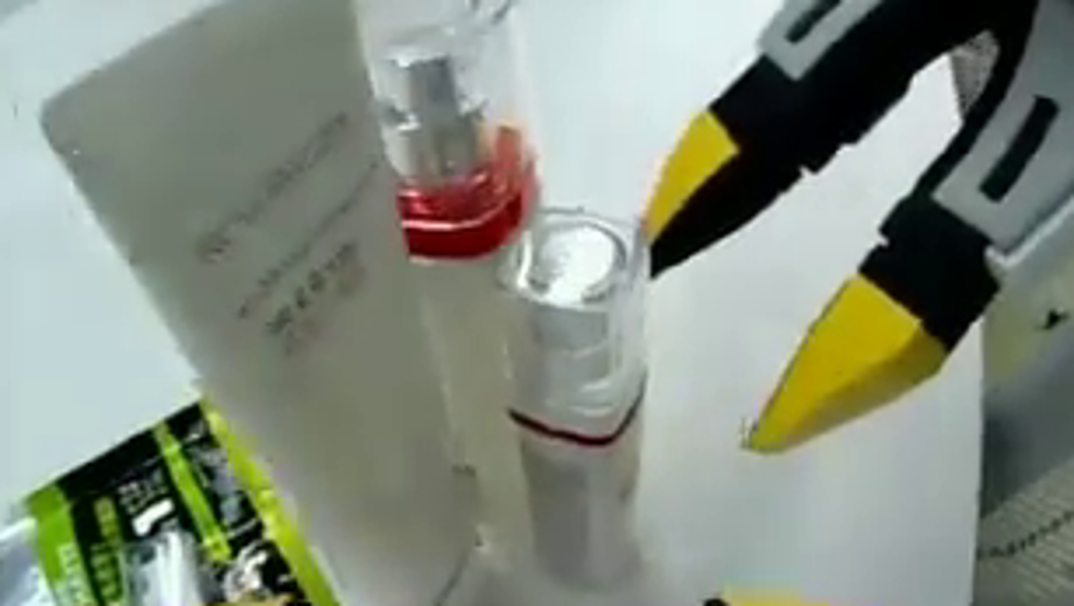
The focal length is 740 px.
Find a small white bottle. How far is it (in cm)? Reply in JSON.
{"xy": [575, 274], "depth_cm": 14.6}
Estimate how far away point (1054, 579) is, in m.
0.188
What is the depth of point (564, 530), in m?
0.192
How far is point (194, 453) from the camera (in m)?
0.269
